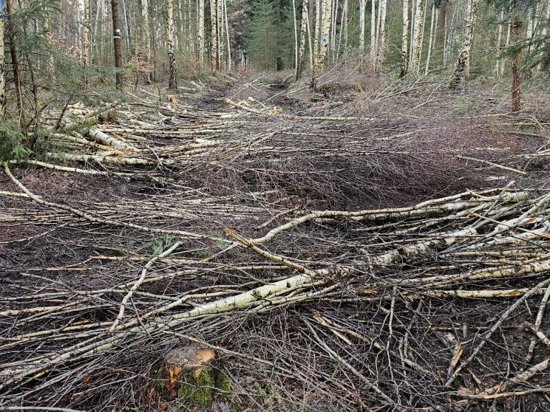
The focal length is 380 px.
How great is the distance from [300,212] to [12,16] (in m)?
4.93

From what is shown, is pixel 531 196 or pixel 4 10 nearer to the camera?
pixel 531 196

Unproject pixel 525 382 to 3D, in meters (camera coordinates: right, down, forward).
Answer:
(1.30, 0.92, 2.07)

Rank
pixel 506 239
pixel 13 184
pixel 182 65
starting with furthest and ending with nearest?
pixel 182 65 → pixel 13 184 → pixel 506 239

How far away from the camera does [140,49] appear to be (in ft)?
48.6

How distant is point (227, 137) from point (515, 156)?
4.02 meters

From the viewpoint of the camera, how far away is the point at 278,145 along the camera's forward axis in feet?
18.6

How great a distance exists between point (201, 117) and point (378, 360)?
273 inches

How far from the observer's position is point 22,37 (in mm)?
5254

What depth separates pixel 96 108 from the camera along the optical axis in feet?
21.8

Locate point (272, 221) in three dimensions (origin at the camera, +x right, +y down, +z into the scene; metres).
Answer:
(-0.03, 0.15, 3.76)

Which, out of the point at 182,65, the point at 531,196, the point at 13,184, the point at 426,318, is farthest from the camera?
the point at 182,65

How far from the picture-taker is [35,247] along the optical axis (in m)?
3.34

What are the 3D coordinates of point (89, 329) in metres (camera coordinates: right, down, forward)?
(-1.19, 0.79, 2.41)

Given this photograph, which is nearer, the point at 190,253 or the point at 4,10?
the point at 190,253

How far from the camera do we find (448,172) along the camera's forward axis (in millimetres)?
5005

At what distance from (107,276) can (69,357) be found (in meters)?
0.77

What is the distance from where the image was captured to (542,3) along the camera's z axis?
576 cm

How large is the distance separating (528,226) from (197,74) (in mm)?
16288

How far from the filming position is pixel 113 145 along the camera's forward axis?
19.5 feet

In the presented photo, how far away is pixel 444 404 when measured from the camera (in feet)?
6.46

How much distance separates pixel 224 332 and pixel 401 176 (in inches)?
134

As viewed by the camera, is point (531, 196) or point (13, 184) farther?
point (13, 184)
